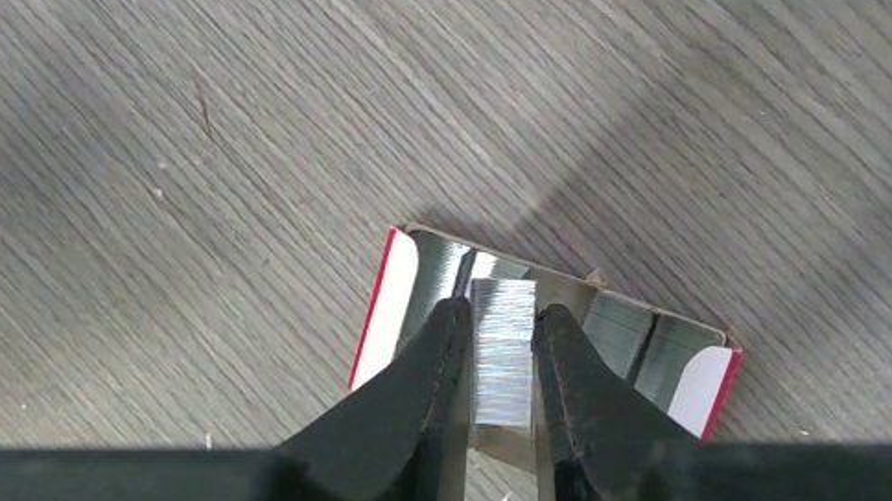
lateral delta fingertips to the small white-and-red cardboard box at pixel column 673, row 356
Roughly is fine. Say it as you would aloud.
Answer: Right by three centimetres
